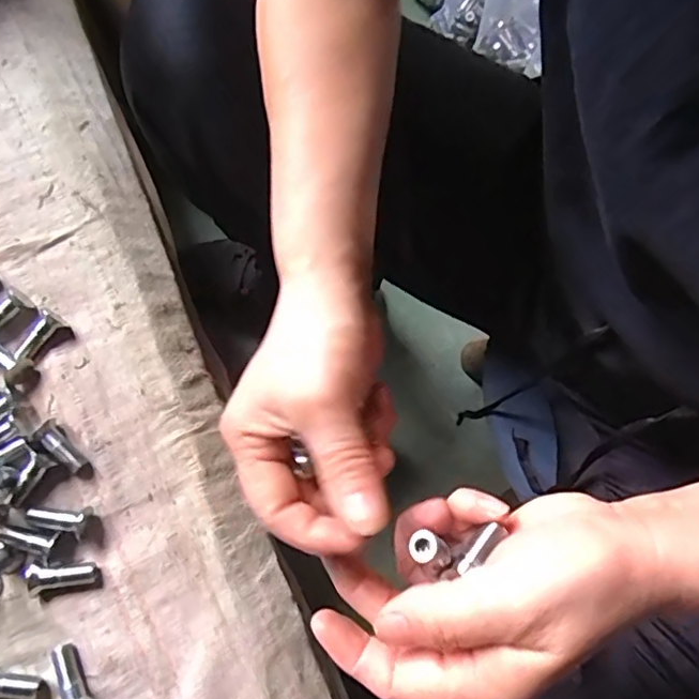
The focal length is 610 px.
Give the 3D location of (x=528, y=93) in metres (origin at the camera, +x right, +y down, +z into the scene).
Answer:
(0.119, -0.171, 0.400)

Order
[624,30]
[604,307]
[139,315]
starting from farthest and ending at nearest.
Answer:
[139,315] → [604,307] → [624,30]

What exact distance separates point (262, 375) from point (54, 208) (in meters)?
0.256

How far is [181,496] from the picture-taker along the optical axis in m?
0.369

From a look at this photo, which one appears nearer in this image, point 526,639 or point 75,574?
point 526,639

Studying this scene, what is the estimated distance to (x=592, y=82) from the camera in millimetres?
226

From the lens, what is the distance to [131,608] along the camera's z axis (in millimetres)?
353

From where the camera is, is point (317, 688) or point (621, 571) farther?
point (317, 688)

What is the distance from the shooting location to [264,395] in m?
0.251

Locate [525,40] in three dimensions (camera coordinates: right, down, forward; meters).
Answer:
(0.208, -0.367, 0.704)

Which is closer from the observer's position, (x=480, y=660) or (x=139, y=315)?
(x=480, y=660)

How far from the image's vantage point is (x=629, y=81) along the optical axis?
20.9cm

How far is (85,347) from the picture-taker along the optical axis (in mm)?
390

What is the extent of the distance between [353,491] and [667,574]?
0.111 meters

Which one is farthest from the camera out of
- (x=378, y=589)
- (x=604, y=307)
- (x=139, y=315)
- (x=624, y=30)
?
(x=139, y=315)

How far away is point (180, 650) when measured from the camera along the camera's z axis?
34.9 centimetres

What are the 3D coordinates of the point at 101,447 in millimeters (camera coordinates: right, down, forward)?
(-153, 60, 373)

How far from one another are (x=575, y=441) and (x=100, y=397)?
33.4cm

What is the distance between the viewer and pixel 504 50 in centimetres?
71.0

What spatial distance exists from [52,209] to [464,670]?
0.378 m

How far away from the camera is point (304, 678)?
36.1 centimetres

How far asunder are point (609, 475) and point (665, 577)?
0.694 ft

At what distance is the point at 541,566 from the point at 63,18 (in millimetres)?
528
